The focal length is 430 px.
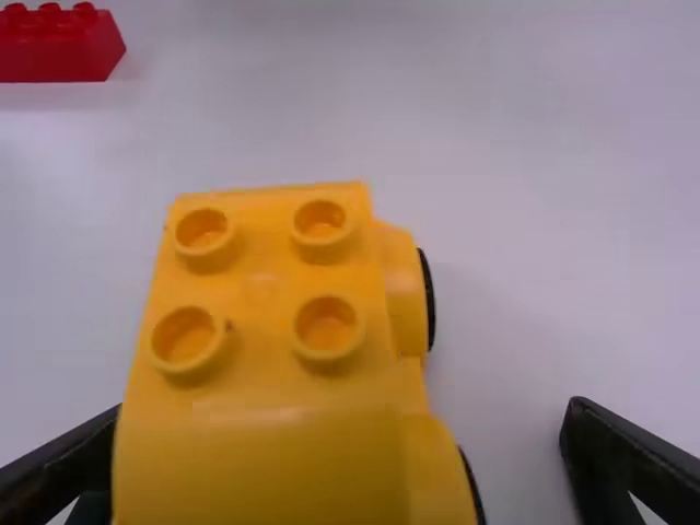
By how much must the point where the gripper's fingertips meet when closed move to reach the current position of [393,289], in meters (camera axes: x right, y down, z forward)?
(0.008, -0.030, -0.008)

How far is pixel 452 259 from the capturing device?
0.132m

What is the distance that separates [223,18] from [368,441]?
25.5 cm

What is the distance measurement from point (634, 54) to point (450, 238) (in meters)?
0.155

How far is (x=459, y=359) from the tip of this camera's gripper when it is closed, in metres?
0.035

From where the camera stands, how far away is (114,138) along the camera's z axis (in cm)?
17.4

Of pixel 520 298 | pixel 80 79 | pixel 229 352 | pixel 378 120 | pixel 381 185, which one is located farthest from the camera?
pixel 80 79

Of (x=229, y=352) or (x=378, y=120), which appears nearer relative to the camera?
(x=229, y=352)

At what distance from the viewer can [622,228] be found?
0.138 m

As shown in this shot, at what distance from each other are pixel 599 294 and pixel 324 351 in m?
0.098

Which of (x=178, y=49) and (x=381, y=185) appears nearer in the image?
(x=381, y=185)

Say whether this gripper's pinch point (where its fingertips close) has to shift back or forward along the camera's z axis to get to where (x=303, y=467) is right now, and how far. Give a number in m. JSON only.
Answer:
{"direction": "back", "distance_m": 0.039}

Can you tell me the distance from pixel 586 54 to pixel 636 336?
0.511 feet

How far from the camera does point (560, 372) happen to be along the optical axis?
0.109m

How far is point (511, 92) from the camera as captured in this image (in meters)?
0.186

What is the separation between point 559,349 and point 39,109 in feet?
0.746

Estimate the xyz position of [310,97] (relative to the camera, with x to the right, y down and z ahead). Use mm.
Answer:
(-18, -75, 188)

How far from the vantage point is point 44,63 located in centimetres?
19.3

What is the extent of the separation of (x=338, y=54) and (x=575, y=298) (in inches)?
6.32

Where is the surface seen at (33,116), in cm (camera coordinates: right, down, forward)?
(-13.9, -6.6, 18.6)

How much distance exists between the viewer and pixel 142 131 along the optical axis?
0.581ft

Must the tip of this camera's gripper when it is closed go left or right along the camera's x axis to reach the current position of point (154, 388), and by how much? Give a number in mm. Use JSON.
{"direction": "left", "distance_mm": 28}

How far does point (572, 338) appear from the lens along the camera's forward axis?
4.52 inches

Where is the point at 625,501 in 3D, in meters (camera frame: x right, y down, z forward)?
(0.051, 0.044, 0.080)

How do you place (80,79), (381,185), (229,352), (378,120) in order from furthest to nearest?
(80,79)
(378,120)
(381,185)
(229,352)

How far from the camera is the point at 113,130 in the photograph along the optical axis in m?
0.178

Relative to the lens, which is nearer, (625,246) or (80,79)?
(625,246)
